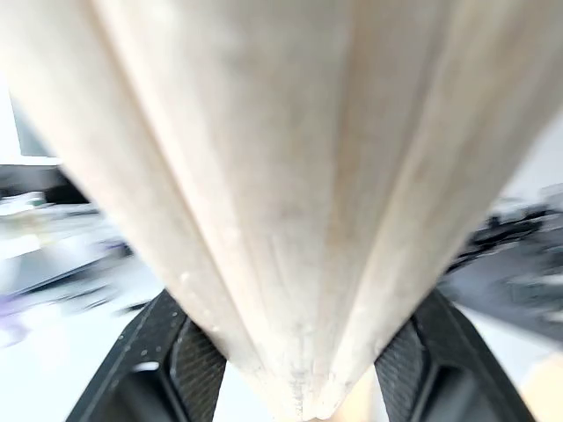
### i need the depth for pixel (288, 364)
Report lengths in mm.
68 mm

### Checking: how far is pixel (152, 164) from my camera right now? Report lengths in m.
0.035 m

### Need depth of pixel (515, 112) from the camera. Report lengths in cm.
3.3 cm

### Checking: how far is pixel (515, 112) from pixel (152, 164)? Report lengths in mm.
46 mm

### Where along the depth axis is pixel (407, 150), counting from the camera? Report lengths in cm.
3.4 cm

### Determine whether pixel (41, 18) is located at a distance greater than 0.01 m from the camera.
Yes

